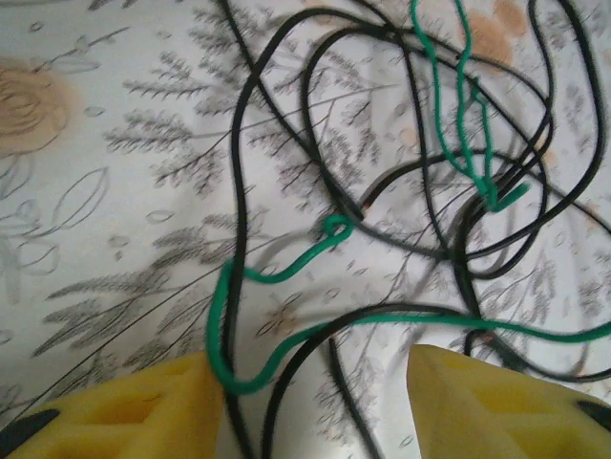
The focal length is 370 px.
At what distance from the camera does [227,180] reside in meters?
0.122

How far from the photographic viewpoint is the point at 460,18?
20.2cm

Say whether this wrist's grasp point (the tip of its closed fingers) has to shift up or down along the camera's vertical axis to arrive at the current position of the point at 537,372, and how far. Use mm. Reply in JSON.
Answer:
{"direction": "down", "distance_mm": 25}

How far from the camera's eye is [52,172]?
101 millimetres

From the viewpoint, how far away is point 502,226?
17.2cm

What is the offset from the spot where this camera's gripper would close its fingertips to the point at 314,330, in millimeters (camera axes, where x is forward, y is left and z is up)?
(23, 0, 3)

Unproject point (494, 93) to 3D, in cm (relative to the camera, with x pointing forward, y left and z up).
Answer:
(19.7, -9.9, 7.3)

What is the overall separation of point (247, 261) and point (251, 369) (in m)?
0.032

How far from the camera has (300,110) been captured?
5.55 inches

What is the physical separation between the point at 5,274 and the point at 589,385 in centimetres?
22.6

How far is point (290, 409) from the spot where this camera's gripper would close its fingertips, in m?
0.027

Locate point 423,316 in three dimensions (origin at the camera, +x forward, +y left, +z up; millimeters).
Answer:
(137, -42, -32)

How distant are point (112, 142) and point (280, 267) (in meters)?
0.063

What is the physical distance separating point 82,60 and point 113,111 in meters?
0.018

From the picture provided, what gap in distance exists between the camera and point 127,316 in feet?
0.327

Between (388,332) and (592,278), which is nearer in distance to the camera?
(388,332)

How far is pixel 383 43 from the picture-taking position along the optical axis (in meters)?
0.170

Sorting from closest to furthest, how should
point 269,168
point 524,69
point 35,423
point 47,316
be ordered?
point 35,423 < point 47,316 < point 269,168 < point 524,69

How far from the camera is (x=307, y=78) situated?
14.5 centimetres

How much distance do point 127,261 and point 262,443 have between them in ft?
0.209

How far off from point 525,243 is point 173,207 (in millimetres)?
155

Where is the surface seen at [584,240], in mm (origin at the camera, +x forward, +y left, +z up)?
(196, -147, -6)

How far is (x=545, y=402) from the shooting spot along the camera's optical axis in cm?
6.4

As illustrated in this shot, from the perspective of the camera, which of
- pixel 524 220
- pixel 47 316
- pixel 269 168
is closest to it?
pixel 47 316

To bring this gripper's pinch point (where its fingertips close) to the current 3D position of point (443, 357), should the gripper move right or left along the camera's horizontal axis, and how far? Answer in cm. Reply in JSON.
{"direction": "right", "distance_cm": 2.8}

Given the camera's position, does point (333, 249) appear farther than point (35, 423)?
Yes

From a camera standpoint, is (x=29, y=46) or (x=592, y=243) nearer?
(x=29, y=46)
